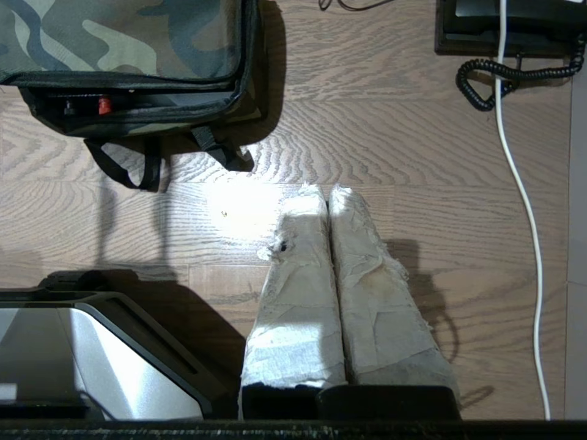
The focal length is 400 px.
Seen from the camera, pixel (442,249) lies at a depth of 633 millimetres.
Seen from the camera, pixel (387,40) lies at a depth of 633 millimetres.
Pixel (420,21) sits 630 millimetres from the camera.
